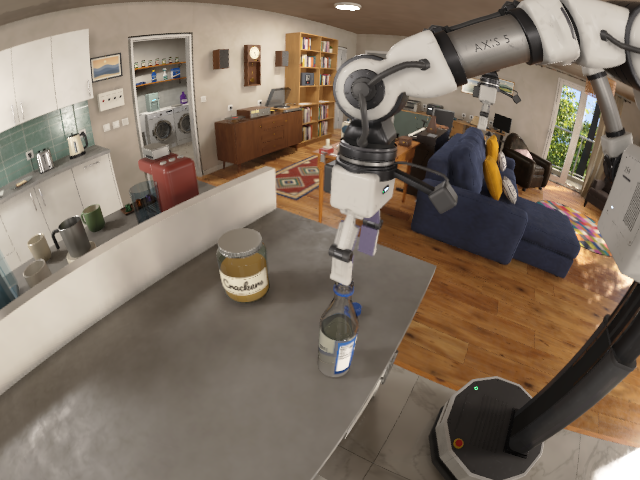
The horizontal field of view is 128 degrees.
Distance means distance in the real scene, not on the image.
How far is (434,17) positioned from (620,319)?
437.8 cm

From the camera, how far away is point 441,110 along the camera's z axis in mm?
4476

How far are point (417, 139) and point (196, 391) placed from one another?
10.900 feet

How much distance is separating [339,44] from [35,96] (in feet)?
19.05

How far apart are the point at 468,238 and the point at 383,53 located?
18.036ft

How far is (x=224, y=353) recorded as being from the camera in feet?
1.79

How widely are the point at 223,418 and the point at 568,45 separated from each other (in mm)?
680

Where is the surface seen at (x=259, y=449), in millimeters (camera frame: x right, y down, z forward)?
(-101, 350, 382)

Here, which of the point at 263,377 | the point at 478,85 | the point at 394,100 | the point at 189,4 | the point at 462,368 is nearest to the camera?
the point at 394,100

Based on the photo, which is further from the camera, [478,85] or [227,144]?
[227,144]

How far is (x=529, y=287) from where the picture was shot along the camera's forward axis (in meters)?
2.04

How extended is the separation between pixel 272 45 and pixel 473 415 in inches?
201.98

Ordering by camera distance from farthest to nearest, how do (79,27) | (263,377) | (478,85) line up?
(79,27) > (478,85) > (263,377)

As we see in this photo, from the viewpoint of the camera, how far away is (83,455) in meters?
0.29

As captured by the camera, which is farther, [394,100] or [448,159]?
[448,159]

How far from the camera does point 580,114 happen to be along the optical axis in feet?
12.30

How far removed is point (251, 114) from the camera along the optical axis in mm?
3673

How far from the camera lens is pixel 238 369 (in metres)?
0.52

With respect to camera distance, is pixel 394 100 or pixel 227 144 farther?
pixel 227 144

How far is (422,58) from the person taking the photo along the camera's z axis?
202 mm

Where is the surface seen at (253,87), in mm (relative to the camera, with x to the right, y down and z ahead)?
(-1044, -2395, 3973)

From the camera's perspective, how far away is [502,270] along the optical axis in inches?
88.32

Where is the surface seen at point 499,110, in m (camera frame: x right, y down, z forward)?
(3.845, -2.774, 4.851)
